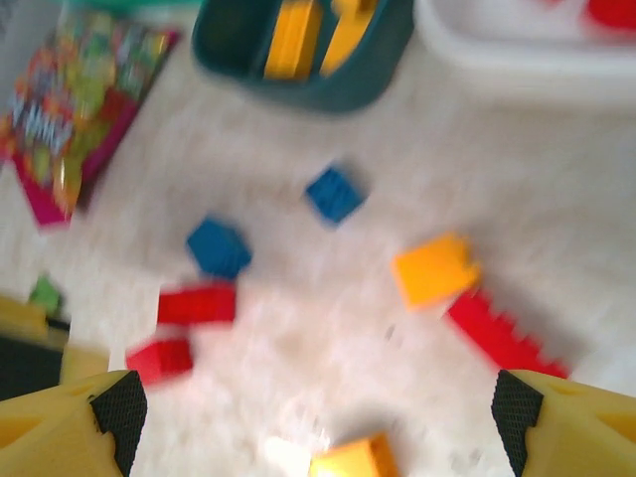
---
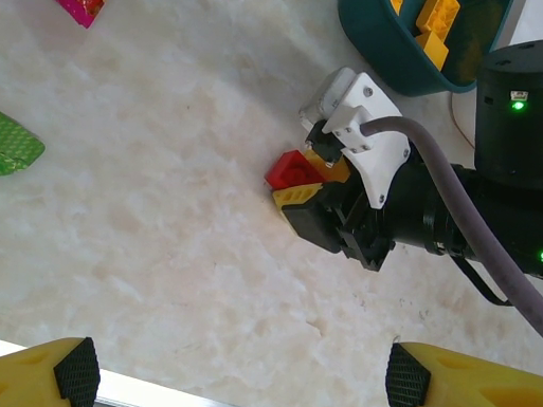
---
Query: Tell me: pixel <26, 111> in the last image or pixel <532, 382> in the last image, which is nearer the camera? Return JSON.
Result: {"answer": "pixel <532, 382> in the last image"}
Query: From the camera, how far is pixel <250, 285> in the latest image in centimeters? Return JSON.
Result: {"answer_cm": 34.3}
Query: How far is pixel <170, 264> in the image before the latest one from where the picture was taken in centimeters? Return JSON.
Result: {"answer_cm": 35.9}
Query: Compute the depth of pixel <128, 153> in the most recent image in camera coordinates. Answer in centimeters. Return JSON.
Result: {"answer_cm": 29.0}
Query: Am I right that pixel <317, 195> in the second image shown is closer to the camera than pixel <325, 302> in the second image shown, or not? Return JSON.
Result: {"answer": true}
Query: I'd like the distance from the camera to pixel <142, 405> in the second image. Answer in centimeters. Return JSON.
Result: {"answer_cm": 28.8}
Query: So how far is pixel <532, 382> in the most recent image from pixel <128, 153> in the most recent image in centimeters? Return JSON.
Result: {"answer_cm": 27.0}
